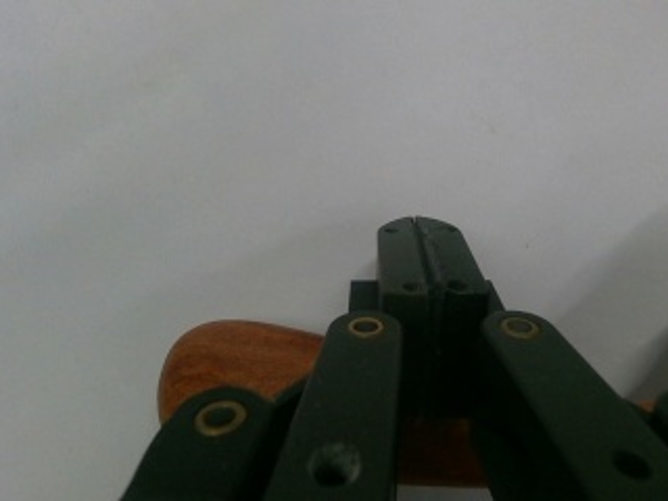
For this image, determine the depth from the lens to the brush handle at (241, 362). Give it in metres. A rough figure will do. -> approx. 0.09 m
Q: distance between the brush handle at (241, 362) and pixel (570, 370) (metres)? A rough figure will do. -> approx. 0.06 m
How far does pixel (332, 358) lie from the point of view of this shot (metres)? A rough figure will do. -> approx. 0.07 m
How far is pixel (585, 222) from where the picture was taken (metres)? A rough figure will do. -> approx. 0.11 m
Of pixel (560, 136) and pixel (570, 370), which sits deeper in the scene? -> pixel (560, 136)
